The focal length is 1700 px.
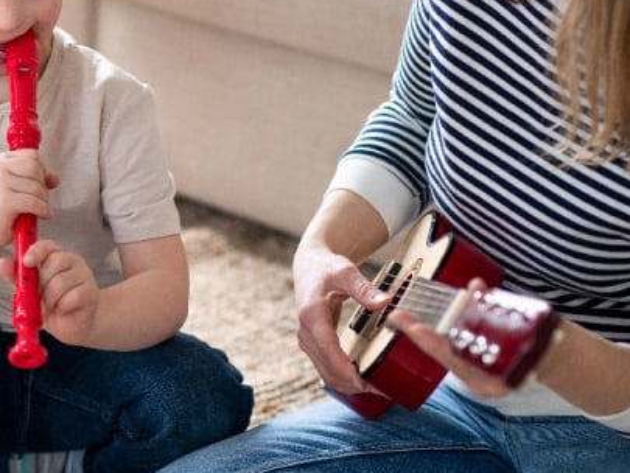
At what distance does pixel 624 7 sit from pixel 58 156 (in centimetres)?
52

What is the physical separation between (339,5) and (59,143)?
59cm

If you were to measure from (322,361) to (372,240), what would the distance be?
133mm

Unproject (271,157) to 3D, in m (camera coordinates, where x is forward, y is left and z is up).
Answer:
(2.07, 0.05, 0.10)

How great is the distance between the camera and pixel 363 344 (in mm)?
1303

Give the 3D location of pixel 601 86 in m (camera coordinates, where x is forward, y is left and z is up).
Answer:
(1.15, -0.19, 0.10)

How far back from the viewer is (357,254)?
136cm

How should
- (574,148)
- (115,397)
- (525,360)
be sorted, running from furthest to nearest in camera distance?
(115,397) → (574,148) → (525,360)

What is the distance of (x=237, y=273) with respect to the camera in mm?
2027

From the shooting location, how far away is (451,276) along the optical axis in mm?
1262

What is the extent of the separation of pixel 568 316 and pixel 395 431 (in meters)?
0.17

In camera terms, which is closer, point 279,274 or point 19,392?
point 19,392

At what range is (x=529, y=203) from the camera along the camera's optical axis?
1.26 metres

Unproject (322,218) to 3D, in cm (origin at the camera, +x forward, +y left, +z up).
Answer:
(135, -1, 1)

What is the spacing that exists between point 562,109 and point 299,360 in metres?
0.66

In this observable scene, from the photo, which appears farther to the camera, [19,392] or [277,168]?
[277,168]

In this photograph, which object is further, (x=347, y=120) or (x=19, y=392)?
(x=347, y=120)

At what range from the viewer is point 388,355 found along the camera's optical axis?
49.6 inches

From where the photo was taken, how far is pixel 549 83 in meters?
1.24

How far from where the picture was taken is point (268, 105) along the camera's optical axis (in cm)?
206

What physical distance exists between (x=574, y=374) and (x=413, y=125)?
369 mm

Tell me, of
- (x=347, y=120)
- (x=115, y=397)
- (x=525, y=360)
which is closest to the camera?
(x=525, y=360)

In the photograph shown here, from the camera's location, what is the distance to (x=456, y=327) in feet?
3.40
